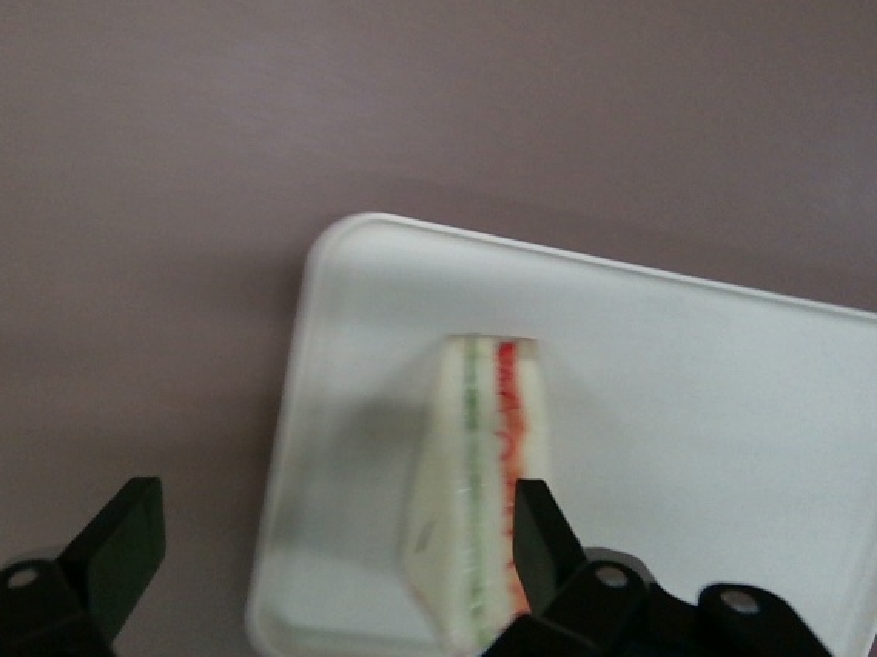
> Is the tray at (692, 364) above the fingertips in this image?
Yes
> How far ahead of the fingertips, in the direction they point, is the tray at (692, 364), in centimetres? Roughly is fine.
17 cm
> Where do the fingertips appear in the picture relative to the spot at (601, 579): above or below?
Above
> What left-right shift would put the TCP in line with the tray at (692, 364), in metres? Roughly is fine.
Right: 0.18 m
